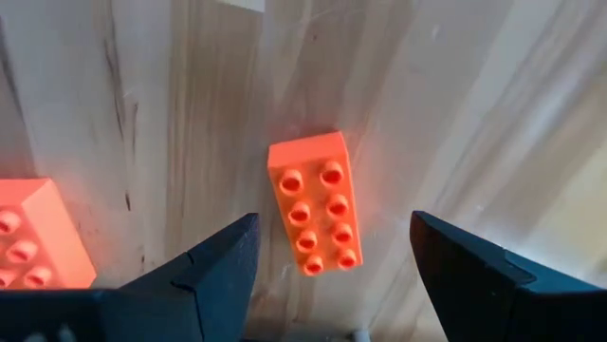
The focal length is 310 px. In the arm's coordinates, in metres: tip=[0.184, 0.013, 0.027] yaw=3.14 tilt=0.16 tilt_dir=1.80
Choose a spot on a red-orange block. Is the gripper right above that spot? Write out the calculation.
Red-orange block: pixel (313, 201)
Going straight down, the gripper lands at: (336, 207)
Gap right in the picture ≈ -0.009 m
Gap up in the picture ≈ 0.002 m
Picture right, in the arm's axes = (cos(yaw), sin(yaw)) = (cos(3.14), sin(3.14)) = (-1.000, 0.002)
Picture up, in the arm's axes = (-sin(yaw), cos(yaw)) = (-0.002, -1.000)
Move = gap right × picture right + gap up × picture up = -0.009 × (-1.000, 0.002) + 0.002 × (-0.002, -1.000) = (0.009, -0.002) m
Target = tip + move = (0.184, 0.013) + (0.009, -0.002) = (0.193, 0.011) m
Length of the move = √(0.009² + (-0.002)²) = 0.009 m
Lined up (within 0.02 m)? 0.009 < 0.02, so yes
